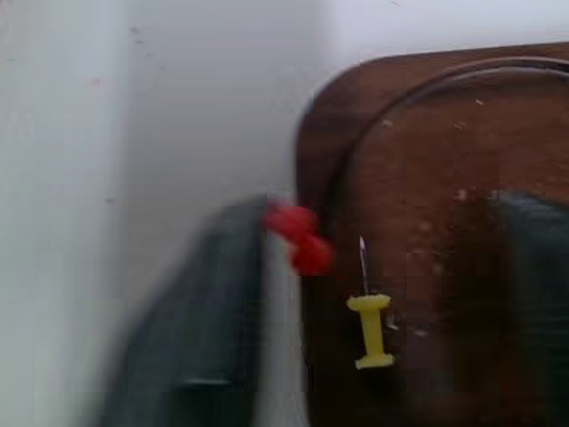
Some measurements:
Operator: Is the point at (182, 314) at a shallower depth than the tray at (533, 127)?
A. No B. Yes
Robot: B. Yes
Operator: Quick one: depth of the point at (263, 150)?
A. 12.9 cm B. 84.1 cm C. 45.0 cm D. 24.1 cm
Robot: A. 12.9 cm
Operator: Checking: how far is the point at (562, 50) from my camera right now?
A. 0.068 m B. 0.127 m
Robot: B. 0.127 m
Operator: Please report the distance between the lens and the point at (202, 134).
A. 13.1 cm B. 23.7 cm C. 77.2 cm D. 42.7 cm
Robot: A. 13.1 cm
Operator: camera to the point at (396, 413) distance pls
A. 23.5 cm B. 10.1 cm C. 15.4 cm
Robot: B. 10.1 cm
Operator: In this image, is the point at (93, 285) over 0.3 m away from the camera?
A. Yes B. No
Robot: B. No
